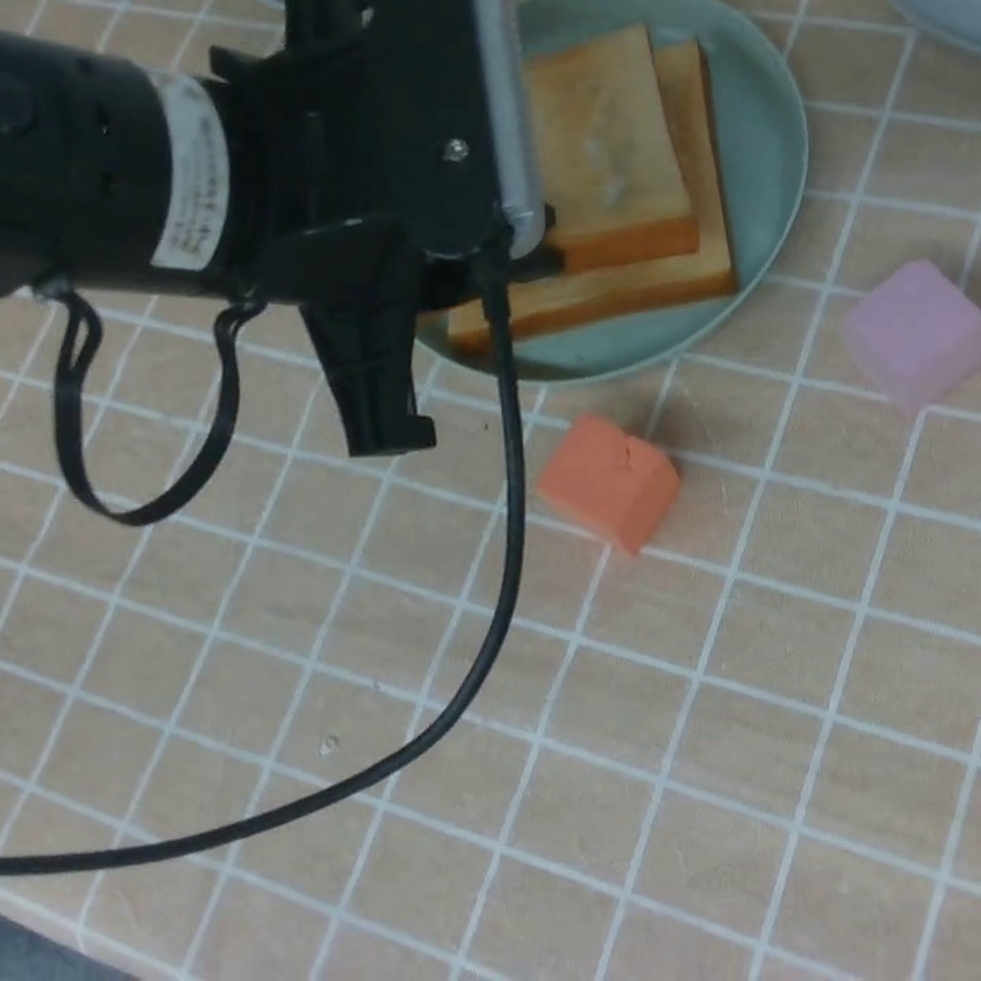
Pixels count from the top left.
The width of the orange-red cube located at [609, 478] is 45 mm.
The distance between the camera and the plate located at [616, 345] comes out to 487 mm.
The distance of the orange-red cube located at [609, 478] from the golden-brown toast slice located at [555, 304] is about 86 mm.
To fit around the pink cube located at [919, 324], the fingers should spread 42 mm.
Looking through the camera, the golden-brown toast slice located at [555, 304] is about 480 mm away.
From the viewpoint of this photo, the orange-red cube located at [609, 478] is 434 mm away.
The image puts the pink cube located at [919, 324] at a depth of 424 mm.
